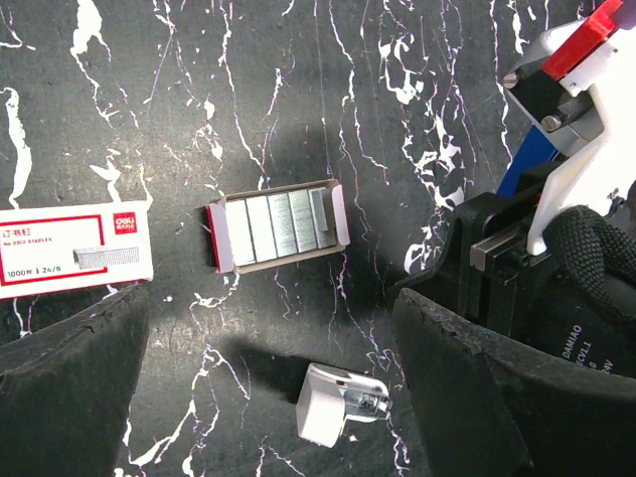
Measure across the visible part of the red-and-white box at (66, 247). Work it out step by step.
Real size ≈ 3.5 cm
Edge pixels: (61, 208), (72, 287)
Size in the image = √((72 − 61)² + (287 − 208)²) = 80 px
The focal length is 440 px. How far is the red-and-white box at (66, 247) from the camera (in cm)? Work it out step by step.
Distance = focal length × real size / size in the image = 440 × 3.5 / 80 = 19.2 cm
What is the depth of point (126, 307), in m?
0.13
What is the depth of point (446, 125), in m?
0.30
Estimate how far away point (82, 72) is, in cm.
20.4
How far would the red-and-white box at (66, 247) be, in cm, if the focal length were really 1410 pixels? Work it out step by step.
Distance = focal length × real size / size in the image = 1410 × 3.5 / 80 = 61.7 cm
